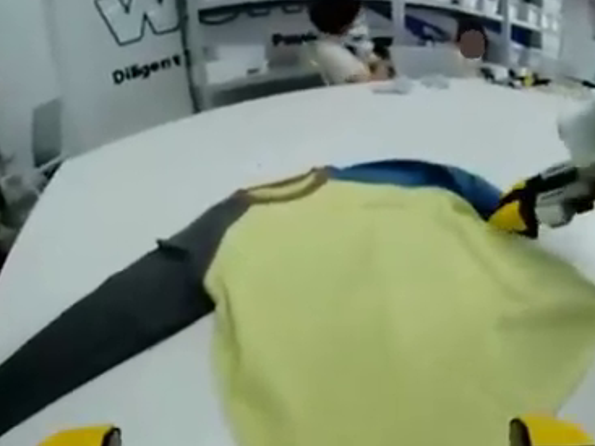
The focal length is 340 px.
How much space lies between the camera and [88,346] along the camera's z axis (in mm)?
266

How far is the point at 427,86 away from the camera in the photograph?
1.148m

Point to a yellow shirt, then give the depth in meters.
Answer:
(386,336), 0.249 meters

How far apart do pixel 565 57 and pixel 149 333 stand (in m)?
5.642

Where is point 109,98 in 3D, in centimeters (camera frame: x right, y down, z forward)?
(-139.0, -97.1, 217.6)

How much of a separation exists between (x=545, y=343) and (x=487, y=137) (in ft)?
1.804

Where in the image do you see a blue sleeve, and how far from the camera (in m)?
[419, 177], 0.459 m

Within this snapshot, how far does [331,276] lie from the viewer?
313 mm

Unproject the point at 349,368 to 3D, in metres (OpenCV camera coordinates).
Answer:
(0.037, 0.103, 0.228)

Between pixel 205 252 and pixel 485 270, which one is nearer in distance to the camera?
pixel 485 270

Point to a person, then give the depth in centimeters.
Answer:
(338,44), 149.3 centimeters

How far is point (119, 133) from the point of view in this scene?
2316mm

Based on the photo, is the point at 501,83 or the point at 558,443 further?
the point at 501,83

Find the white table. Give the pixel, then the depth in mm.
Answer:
(159,175), 604 mm

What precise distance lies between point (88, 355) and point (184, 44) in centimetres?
259.1

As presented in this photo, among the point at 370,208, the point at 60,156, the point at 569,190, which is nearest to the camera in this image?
the point at 569,190

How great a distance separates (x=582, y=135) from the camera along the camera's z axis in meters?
0.218

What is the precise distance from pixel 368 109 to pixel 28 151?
2.099 meters

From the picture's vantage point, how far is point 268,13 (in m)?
2.419

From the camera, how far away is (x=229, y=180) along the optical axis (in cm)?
53.4

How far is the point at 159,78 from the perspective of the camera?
2.304 m
